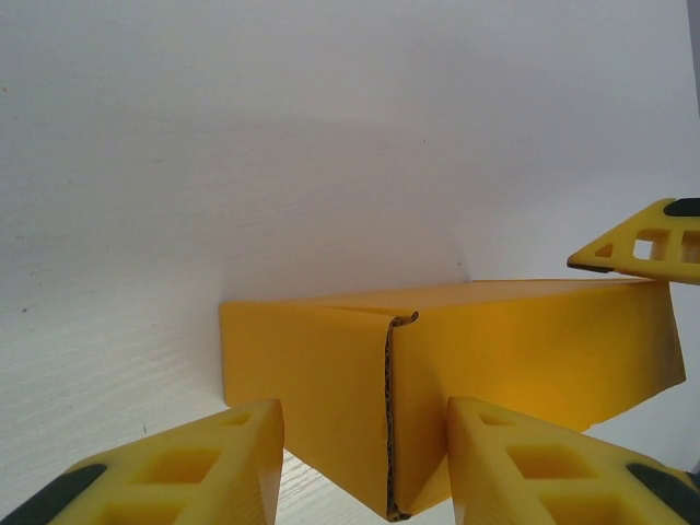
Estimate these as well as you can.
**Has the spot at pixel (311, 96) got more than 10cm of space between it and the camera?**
yep

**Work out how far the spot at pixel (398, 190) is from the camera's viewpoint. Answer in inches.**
8.8in

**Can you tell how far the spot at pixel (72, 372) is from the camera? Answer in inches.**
5.4in

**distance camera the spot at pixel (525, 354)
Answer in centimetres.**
11.4cm

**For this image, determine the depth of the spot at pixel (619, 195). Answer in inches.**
14.7in

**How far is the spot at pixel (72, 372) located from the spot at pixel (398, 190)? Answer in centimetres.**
16.1cm

